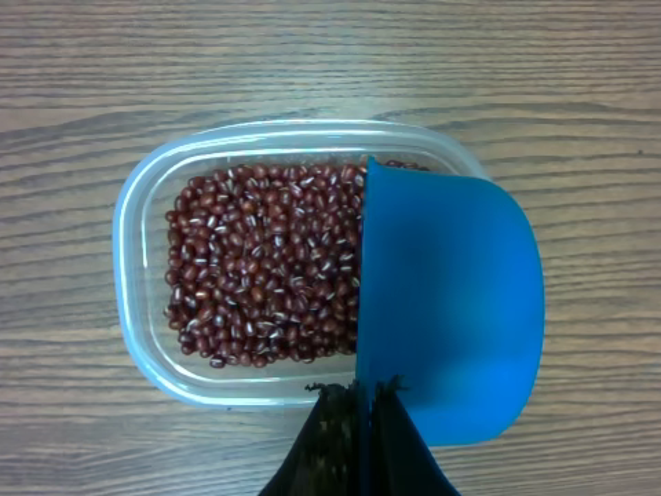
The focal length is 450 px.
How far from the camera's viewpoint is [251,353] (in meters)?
0.21

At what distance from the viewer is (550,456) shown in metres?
0.27

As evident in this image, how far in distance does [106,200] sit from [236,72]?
100 millimetres

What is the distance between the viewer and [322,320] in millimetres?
210

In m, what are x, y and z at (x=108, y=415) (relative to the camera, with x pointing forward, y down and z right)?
(0.266, 0.096, -0.126)

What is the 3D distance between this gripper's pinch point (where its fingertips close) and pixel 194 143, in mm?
131

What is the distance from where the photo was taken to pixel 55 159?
25.5 centimetres

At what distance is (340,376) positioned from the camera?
21.2 cm

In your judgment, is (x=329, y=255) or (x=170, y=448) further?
(x=170, y=448)

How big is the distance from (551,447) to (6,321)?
32.7 cm

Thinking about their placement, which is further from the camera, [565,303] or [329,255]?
[565,303]

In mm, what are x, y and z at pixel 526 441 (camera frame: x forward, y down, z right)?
(266, 120, 121)

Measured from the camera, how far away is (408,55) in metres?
0.25

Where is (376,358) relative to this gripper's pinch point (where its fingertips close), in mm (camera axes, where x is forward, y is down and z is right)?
(5, -10, 2)

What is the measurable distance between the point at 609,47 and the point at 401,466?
283mm

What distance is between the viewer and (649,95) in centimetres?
24.8

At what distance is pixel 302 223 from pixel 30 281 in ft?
0.53

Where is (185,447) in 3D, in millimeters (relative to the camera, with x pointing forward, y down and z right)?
(268, 116, -84)

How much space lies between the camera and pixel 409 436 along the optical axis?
0.07m

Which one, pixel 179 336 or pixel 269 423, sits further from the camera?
pixel 269 423

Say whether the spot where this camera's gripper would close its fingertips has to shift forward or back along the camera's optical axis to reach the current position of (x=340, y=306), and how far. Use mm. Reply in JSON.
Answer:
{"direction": "forward", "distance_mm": 115}

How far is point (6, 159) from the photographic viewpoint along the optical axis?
25.5 cm

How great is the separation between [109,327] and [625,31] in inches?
13.55

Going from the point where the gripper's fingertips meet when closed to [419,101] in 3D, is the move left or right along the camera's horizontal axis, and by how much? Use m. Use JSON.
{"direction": "right", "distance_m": 0.042}

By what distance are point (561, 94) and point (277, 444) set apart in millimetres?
265
